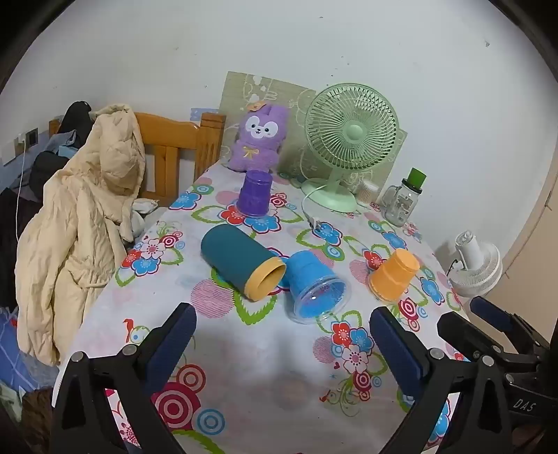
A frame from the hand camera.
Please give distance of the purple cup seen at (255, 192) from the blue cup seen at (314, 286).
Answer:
Somewhere around 22.3 cm.
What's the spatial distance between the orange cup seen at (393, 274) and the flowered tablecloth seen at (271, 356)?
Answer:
About 22.3 cm, straight-line.
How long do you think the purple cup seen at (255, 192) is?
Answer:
Approximately 9.2 cm.
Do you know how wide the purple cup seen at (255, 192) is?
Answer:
It's about 5.9 cm across.
